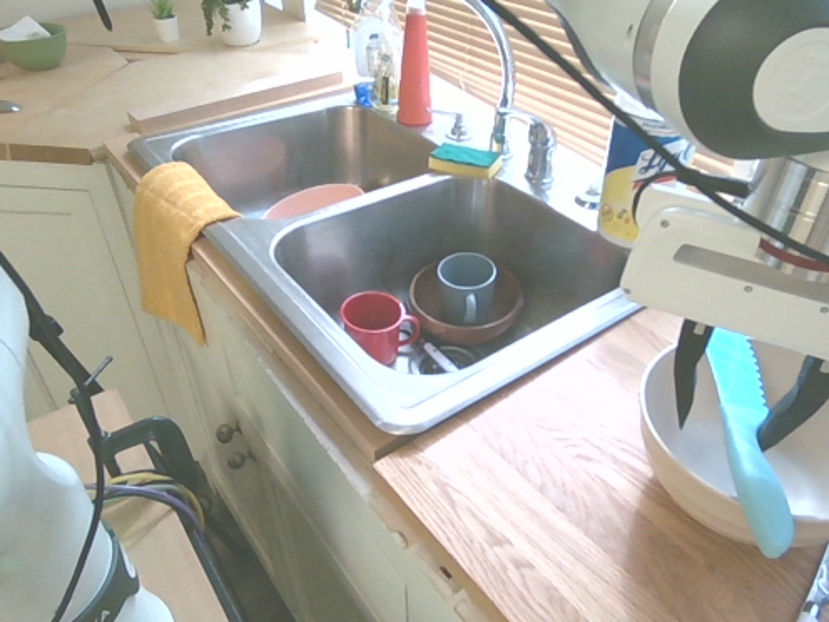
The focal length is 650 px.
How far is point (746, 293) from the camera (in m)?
0.409
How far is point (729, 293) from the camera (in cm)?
41.4
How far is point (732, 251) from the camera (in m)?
0.404
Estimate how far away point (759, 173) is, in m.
0.375
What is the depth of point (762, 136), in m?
0.292
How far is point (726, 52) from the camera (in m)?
0.275
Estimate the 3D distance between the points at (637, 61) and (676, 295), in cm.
16.7
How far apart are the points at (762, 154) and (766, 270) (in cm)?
11.5
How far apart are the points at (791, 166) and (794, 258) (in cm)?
5.6
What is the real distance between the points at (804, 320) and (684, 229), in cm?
9.1
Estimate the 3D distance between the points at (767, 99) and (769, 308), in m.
0.169
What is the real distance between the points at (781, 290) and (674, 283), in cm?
6.2
